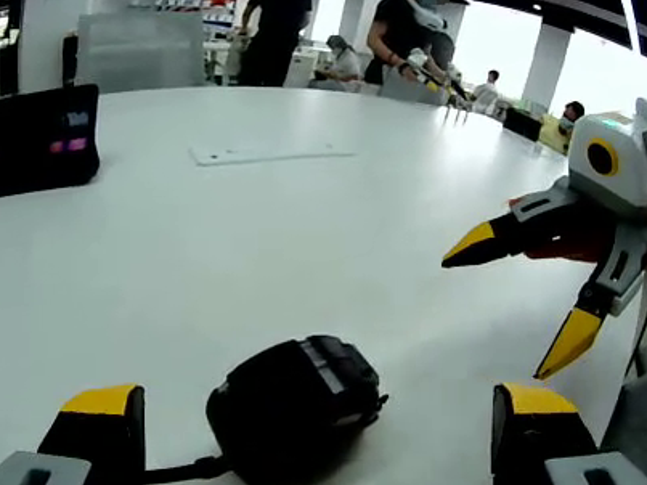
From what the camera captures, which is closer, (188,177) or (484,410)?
(484,410)

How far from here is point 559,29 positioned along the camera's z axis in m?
3.702

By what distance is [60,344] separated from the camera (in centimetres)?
19.9

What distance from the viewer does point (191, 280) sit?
0.956 ft

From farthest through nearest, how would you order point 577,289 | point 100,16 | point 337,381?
point 100,16, point 577,289, point 337,381

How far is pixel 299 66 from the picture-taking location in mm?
3259

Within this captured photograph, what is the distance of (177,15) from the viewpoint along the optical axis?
0.893m

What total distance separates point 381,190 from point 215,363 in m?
0.389

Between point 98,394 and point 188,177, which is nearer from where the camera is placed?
point 98,394

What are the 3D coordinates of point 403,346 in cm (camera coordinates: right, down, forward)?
(6.8, 8.8, 27.4)

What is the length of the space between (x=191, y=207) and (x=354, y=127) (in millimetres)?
561

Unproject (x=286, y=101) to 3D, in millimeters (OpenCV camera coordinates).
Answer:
(-113, -421, 958)

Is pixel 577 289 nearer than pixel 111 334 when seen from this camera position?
No

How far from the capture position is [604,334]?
0.316m

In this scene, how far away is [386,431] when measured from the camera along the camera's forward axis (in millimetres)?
207

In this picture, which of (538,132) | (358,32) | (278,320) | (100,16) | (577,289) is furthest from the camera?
(358,32)

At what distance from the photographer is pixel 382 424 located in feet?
0.692

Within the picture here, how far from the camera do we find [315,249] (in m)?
0.367

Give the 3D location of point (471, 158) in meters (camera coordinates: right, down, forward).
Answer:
(0.408, -0.232, 0.858)

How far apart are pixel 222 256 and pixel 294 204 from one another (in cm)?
14.5

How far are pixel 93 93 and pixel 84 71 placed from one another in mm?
641

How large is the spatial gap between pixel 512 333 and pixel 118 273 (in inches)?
15.51

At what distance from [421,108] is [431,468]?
1505 millimetres
